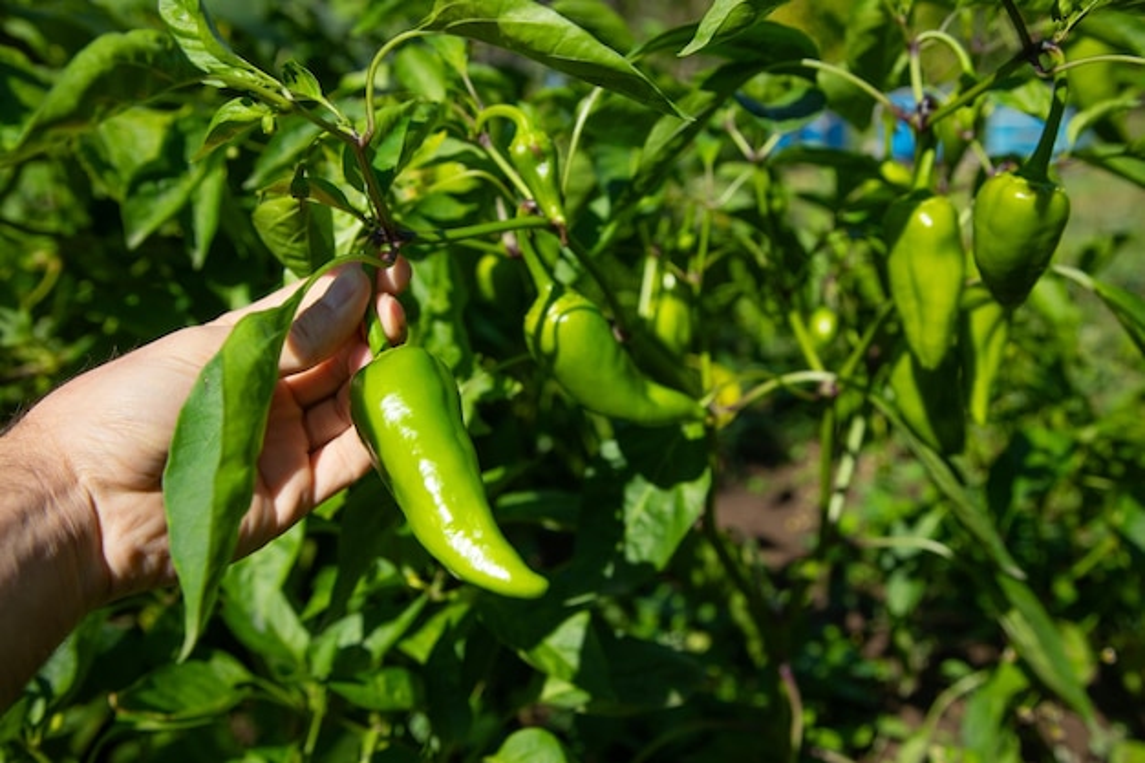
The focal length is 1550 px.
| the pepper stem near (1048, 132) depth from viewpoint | 597 millimeters |
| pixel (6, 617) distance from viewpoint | 553 millimeters |
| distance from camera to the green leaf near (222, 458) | 477 millimeters |
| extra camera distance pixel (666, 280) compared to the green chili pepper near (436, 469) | 229 millimeters |
